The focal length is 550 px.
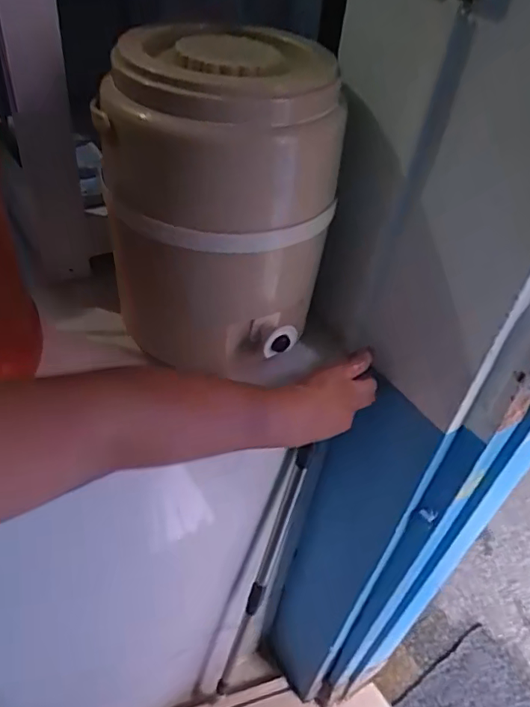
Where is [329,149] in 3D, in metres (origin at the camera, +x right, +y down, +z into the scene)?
(0.054, -0.172, 0.464)

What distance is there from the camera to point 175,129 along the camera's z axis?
40.0 centimetres

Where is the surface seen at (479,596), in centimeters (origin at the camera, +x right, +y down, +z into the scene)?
(58.1, 65.8, 149.4)

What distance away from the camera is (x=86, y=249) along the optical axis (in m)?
0.750

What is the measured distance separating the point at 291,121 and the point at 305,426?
0.804 ft

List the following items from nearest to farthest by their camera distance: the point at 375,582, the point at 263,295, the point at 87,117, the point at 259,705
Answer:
the point at 263,295
the point at 87,117
the point at 375,582
the point at 259,705

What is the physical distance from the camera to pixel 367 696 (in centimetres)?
112.1

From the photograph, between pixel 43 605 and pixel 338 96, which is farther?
pixel 43 605

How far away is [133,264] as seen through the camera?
0.629m

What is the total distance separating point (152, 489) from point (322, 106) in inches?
16.72

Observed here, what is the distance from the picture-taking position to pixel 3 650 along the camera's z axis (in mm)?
578

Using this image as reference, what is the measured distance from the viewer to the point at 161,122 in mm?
401

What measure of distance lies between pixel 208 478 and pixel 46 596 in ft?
0.719

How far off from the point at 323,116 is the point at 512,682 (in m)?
1.437

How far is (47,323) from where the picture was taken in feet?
1.922

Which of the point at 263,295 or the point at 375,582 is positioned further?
the point at 375,582

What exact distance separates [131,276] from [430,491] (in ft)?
1.378

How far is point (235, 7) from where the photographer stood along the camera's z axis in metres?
0.685

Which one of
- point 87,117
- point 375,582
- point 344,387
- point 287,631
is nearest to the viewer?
point 344,387

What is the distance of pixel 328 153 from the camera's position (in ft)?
1.523

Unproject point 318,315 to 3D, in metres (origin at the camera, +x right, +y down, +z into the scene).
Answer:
(0.063, -0.045, 0.650)

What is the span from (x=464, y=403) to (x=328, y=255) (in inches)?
8.04
